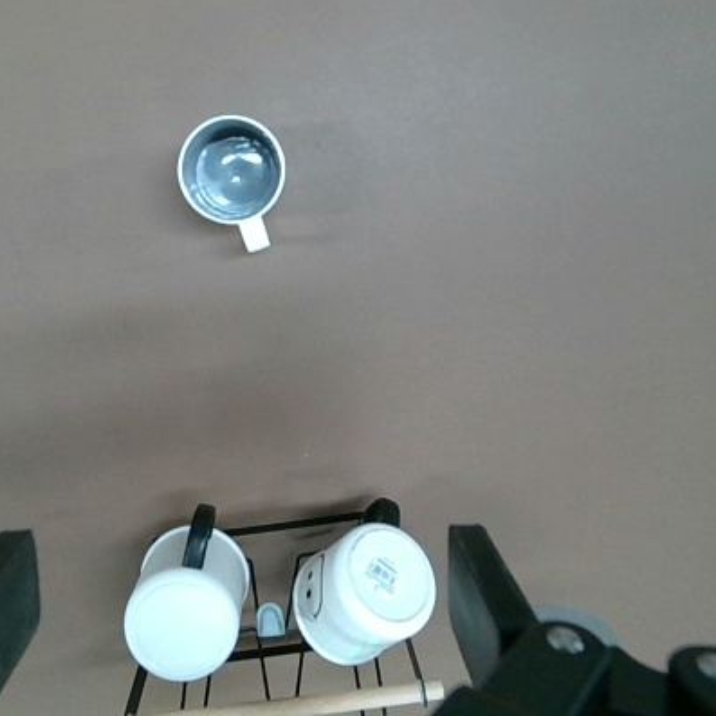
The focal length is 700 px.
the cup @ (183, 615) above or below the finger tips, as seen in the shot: Below
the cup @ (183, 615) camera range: 0.515 m
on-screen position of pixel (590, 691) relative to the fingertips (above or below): Below
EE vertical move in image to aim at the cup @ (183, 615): Down
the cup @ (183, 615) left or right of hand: Left
